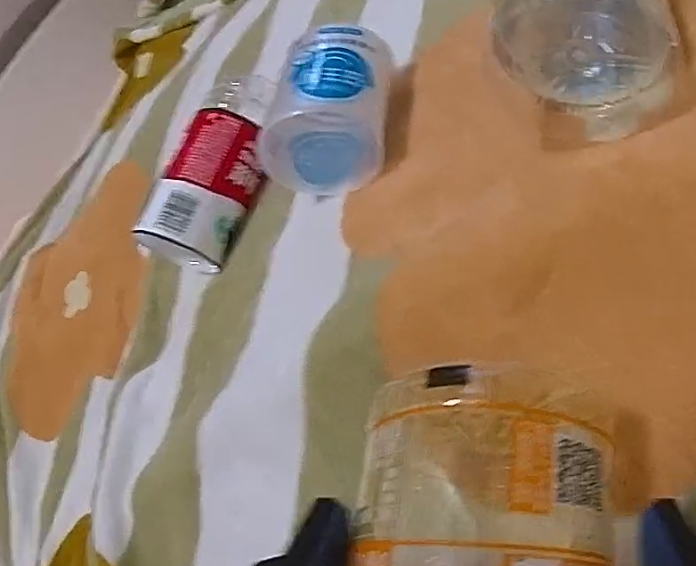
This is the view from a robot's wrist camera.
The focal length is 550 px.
### nearer the camera? the spot at pixel (334, 343) or the spot at pixel (339, 79)
the spot at pixel (334, 343)

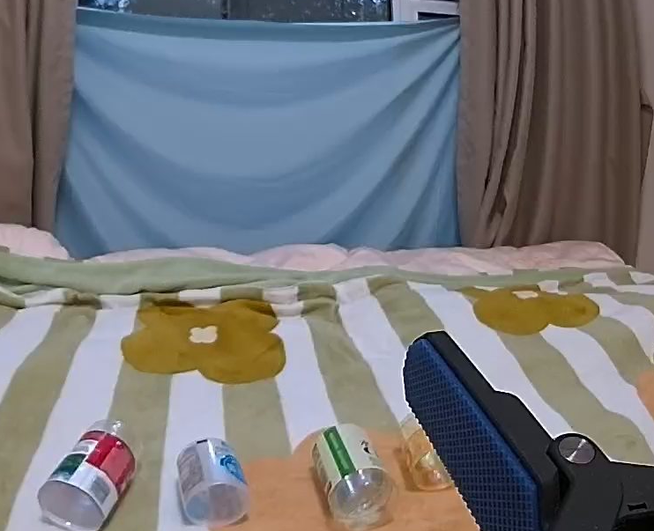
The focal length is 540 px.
### nearer the camera? the spot at pixel (126, 501) or the spot at pixel (589, 165)
the spot at pixel (126, 501)

